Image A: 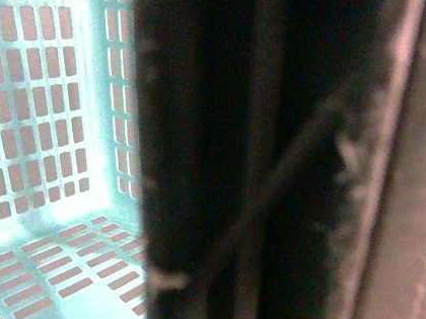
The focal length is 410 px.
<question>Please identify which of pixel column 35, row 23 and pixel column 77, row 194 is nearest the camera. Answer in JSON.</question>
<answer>{"result": "pixel column 35, row 23"}</answer>
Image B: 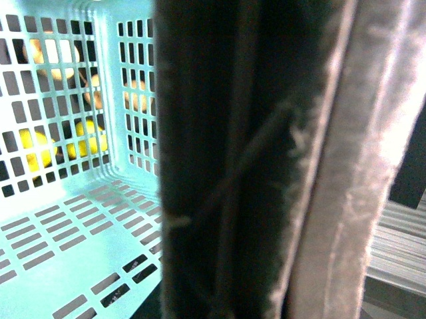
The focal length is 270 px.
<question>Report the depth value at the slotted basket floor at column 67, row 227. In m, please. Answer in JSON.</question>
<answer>{"result_m": 0.268}</answer>
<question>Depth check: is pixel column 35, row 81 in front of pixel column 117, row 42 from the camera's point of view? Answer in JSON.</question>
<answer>{"result": true}</answer>
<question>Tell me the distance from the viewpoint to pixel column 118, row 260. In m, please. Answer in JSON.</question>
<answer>{"result_m": 0.246}</answer>
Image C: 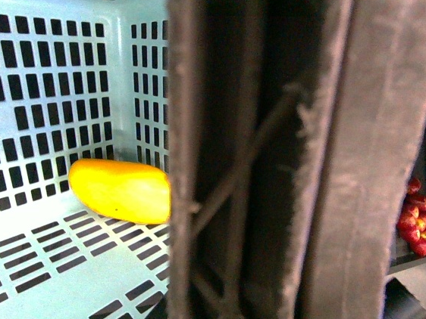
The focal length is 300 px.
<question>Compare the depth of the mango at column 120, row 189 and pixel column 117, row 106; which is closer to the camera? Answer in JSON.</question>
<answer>{"result": "mango at column 120, row 189"}</answer>
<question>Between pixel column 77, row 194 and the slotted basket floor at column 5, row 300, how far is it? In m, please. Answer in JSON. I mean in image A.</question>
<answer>{"result_m": 0.108}</answer>
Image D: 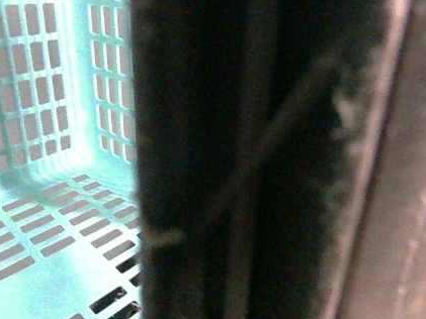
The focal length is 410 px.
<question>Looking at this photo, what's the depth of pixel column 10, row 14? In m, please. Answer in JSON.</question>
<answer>{"result_m": 0.278}</answer>
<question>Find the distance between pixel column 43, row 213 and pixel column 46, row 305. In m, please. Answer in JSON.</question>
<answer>{"result_m": 0.083}</answer>
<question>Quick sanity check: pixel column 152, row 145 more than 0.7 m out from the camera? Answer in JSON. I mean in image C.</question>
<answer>{"result": false}</answer>
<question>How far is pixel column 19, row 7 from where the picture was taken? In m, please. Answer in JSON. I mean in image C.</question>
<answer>{"result_m": 0.242}</answer>
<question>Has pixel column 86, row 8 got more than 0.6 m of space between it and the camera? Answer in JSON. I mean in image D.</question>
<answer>{"result": false}</answer>
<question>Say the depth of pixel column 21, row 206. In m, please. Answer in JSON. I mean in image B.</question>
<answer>{"result_m": 0.284}</answer>
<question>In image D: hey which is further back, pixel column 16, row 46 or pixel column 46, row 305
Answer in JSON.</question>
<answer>{"result": "pixel column 16, row 46"}</answer>
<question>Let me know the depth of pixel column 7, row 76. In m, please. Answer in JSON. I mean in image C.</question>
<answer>{"result_m": 0.251}</answer>
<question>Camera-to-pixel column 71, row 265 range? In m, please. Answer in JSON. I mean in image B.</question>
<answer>{"result_m": 0.234}</answer>
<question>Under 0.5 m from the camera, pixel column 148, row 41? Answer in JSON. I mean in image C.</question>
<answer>{"result": true}</answer>
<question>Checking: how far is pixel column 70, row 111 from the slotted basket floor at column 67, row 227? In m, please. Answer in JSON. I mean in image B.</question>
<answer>{"result_m": 0.116}</answer>
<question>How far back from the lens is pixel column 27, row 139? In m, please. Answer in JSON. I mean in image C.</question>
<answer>{"result_m": 0.276}</answer>
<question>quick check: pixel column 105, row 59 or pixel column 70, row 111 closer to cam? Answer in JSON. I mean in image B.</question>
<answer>{"result": "pixel column 70, row 111"}</answer>
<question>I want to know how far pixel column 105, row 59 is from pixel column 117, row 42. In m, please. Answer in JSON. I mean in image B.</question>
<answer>{"result_m": 0.024}</answer>
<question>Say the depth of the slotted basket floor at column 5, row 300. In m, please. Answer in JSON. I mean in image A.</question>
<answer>{"result_m": 0.254}</answer>
